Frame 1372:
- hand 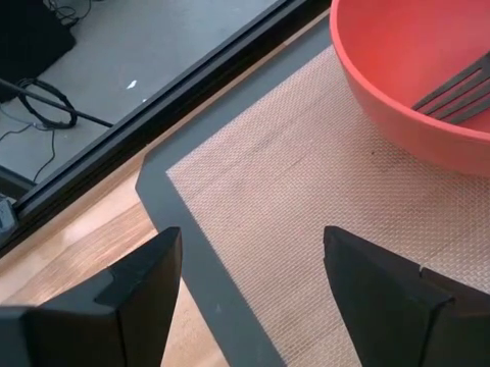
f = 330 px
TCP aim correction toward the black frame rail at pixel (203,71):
2.7 centimetres to the left, 5.2 centimetres up
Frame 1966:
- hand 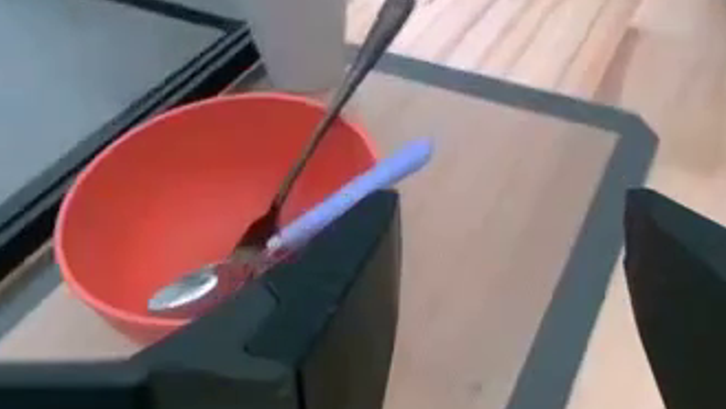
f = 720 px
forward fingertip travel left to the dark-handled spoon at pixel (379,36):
27.6 centimetres
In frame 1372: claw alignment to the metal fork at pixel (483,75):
11.9 centimetres to the right, 5.2 centimetres up
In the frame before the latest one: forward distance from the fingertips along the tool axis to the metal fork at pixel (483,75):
7.8 centimetres
